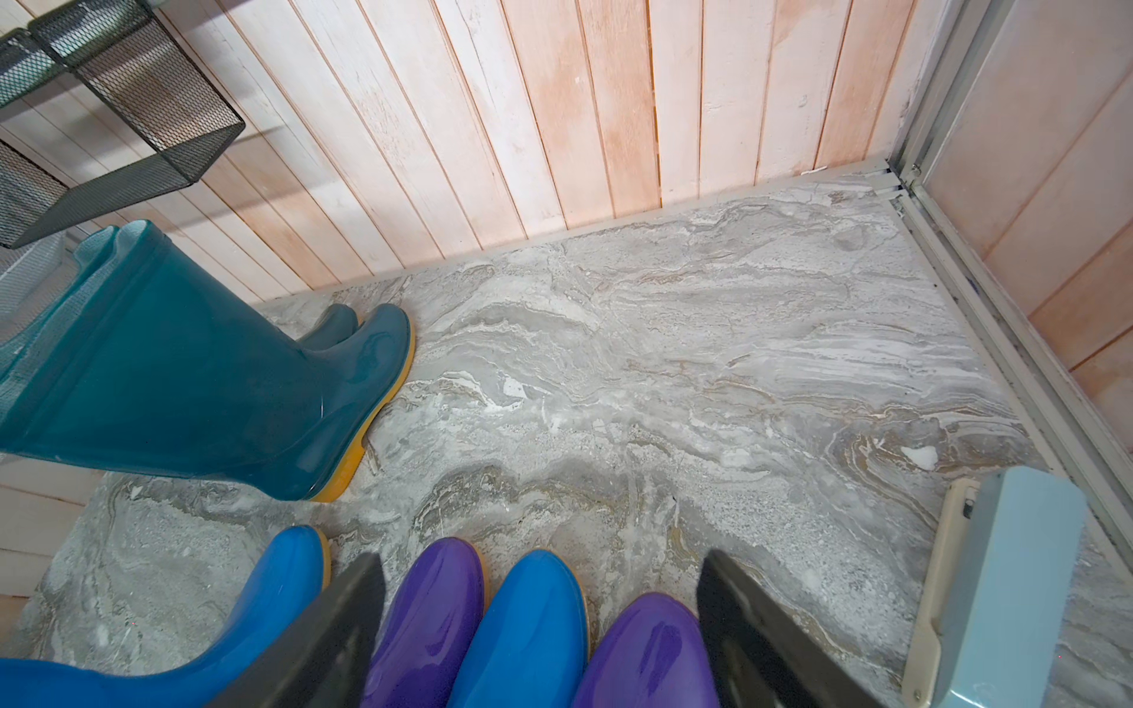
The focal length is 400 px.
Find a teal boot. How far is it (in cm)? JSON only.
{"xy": [151, 379], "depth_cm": 29.5}
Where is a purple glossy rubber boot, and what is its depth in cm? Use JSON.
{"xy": [434, 618], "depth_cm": 30.9}
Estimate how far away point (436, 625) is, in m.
0.307
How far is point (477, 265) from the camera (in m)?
0.586
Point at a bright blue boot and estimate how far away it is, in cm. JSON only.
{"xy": [525, 662], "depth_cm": 27.4}
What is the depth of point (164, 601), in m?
0.459
